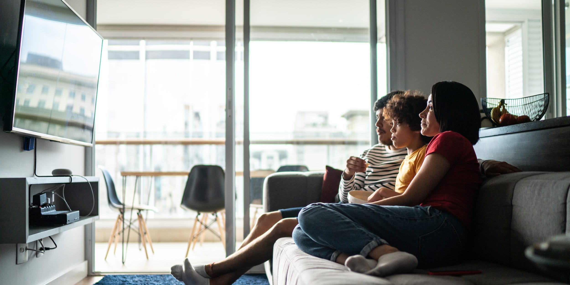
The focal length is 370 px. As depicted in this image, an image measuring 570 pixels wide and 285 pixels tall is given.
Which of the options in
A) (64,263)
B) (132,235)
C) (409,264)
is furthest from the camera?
(132,235)

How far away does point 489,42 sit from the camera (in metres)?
3.10

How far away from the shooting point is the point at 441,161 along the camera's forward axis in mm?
1325

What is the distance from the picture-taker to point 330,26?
10.2 feet

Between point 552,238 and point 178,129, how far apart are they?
4399 millimetres

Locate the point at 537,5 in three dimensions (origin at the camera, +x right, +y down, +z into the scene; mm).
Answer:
(2173, -1175, 3219)

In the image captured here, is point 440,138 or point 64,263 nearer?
point 440,138

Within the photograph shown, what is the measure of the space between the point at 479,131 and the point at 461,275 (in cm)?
76

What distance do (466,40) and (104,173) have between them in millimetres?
3236

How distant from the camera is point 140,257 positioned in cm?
344

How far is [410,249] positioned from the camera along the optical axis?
122 cm

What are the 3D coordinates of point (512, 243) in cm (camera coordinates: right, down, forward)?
(74, 33, 122)

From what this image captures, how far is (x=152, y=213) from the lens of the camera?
447 cm

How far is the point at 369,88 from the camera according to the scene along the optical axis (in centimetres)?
311

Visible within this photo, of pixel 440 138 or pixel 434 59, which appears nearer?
pixel 440 138

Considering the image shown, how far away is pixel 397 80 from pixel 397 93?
86 centimetres

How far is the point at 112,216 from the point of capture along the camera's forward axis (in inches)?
170

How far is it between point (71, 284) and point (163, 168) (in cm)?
210

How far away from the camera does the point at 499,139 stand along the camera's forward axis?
1689mm

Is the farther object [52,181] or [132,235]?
[132,235]

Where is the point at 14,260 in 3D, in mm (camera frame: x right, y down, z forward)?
(-1413, 616, 1955)

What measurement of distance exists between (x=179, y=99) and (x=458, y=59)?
3.12 m

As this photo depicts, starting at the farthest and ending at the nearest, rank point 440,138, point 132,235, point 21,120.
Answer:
point 132,235, point 21,120, point 440,138
